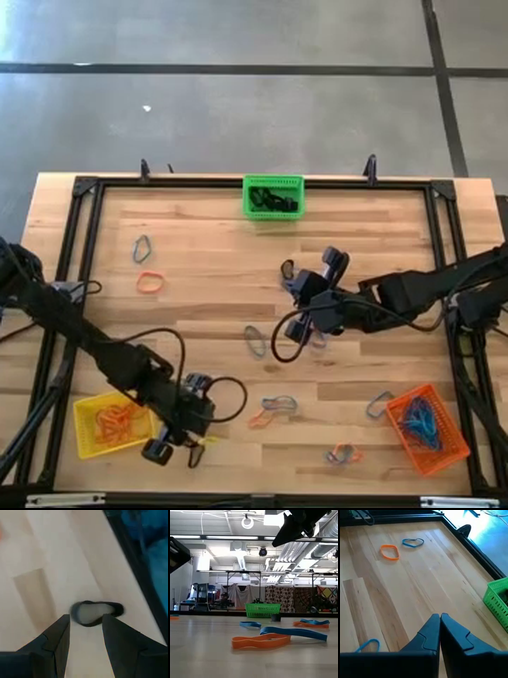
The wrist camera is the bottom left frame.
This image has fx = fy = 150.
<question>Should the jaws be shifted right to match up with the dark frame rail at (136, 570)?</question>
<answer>yes</answer>
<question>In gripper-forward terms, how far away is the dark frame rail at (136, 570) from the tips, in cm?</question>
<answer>9.1 centimetres along the approach axis.</answer>
